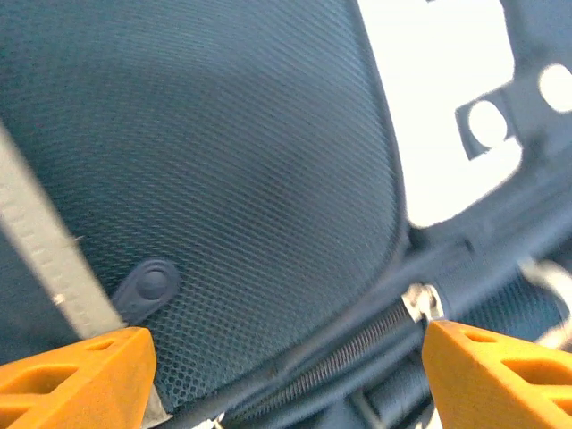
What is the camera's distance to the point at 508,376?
63mm

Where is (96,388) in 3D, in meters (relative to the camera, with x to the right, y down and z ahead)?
(-0.037, 0.035, 0.069)

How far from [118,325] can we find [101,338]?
1.6 centimetres

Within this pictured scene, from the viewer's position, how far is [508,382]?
0.061 m

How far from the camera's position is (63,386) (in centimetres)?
6.4

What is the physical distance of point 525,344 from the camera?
7.5 centimetres

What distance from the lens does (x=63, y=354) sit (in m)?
0.076

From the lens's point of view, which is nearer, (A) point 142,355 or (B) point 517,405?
(B) point 517,405

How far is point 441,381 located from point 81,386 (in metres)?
0.080

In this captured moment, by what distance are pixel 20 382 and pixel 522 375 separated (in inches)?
4.04

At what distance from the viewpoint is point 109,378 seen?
7.3 centimetres

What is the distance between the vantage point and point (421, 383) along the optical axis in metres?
0.161

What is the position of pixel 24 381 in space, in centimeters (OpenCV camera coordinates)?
(-5.2, 3.4, 6.9)

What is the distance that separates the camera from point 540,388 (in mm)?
60

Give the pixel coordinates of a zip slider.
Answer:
(420, 302)
